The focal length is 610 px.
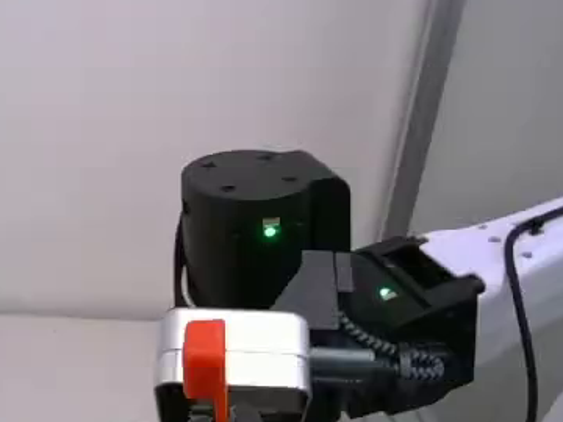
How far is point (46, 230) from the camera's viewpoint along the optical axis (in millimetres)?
917

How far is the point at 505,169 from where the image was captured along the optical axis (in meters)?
0.856

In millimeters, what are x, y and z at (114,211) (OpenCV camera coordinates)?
(-258, 1, 925)

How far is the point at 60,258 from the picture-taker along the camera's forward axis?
0.940 metres

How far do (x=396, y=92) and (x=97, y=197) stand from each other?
476mm

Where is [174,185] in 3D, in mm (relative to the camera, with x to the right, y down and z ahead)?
(-165, -39, 924)

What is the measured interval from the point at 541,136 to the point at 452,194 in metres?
0.172

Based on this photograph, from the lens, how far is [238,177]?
10.49 inches

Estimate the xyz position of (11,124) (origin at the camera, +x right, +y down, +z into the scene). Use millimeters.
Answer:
(-388, -125, 846)

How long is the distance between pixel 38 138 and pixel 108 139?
0.334 ft

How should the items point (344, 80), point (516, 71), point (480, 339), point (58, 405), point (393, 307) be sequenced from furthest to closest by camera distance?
point (344, 80), point (516, 71), point (58, 405), point (480, 339), point (393, 307)

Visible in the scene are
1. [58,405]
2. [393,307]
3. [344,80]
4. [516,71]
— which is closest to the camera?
[393,307]

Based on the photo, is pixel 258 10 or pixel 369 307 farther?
pixel 258 10

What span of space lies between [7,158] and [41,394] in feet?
1.127

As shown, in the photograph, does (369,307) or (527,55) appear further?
(527,55)

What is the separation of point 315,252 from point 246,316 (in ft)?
0.357

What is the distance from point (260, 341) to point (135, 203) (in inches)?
31.10

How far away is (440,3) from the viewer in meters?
0.853

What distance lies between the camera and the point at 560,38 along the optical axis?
30.71 inches

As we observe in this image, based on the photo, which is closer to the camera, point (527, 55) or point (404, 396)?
point (404, 396)

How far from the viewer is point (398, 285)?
317 mm

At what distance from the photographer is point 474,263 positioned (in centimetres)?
33.0

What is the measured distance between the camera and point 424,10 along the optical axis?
881 mm
